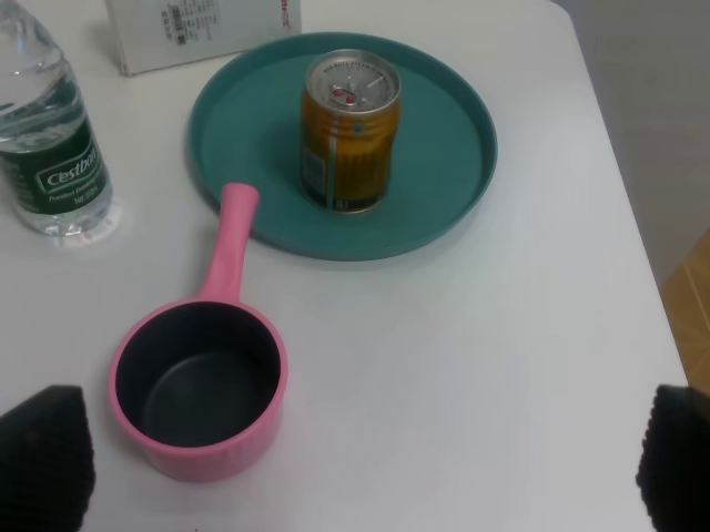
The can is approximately 6.0cm in width.
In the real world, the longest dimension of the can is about 10.7cm.
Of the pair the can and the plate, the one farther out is the plate.
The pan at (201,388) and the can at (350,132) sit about 17.5cm from each other.
